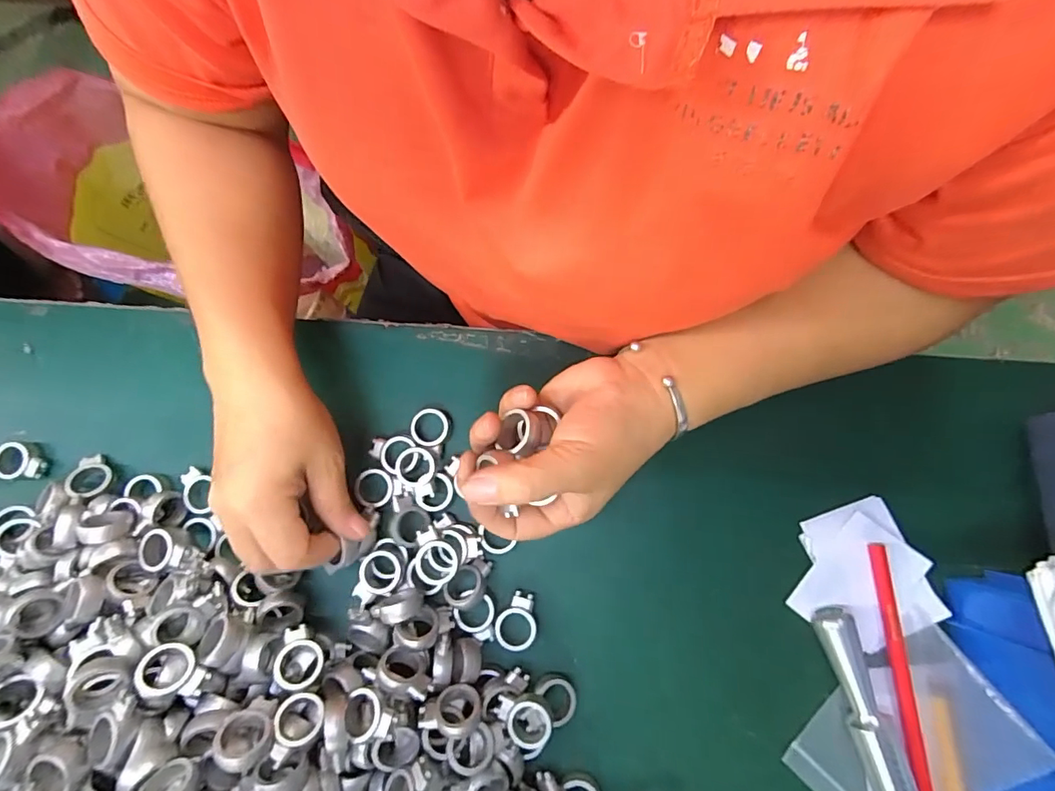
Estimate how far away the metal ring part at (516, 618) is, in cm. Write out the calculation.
Opposite edges: (516, 590), (516, 652)
True size ≈ 4.0 cm
Size in pixels = 652 - 590 = 62 px
Focal length ≈ 480 px
Distance = focal length * true size / size in pixels = 480 * 4.0 / 62 = 31.0 cm
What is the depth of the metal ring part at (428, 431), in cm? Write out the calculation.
Opposite edges: (439, 409), (421, 446)
True size ≈ 2.8 cm
Size in pixels = sqrt((439 - 421)^2 + (446 - 409)^2) = 41 px
Distance = focal length * true size / size in pixels = 480 * 2.8 / 41 = 32.8 cm
